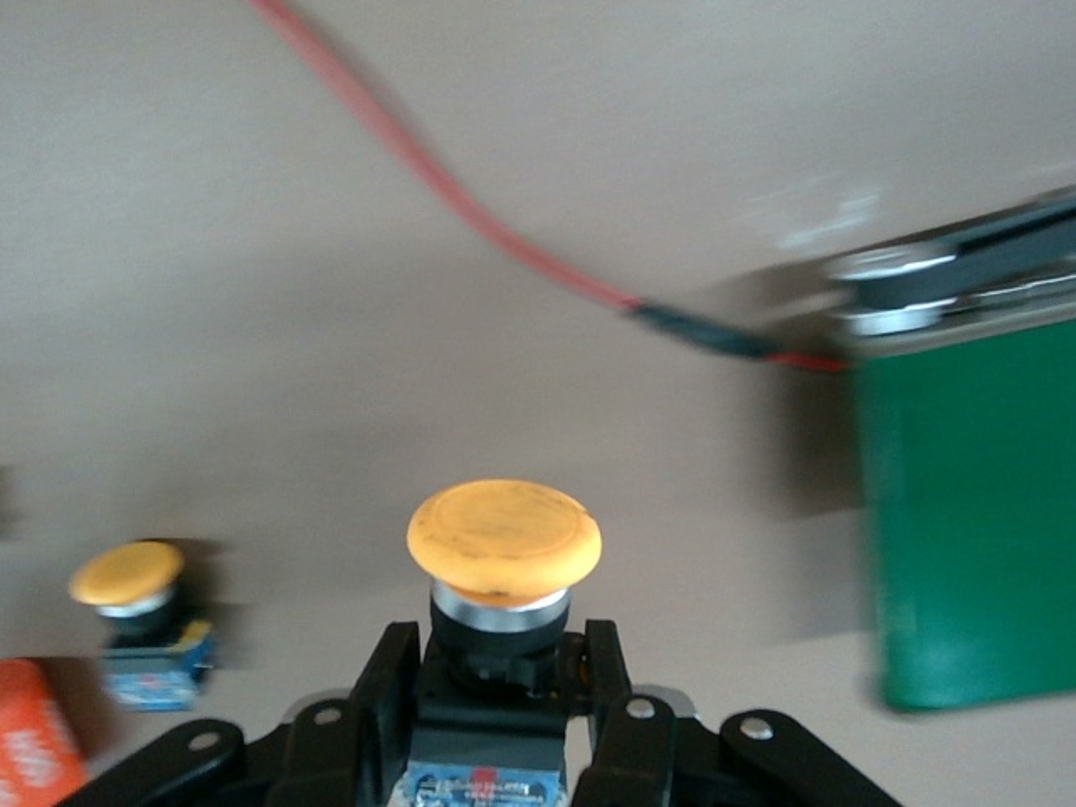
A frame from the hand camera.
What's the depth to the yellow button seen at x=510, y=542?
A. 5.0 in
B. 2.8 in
A
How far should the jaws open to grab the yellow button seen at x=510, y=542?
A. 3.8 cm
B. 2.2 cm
A
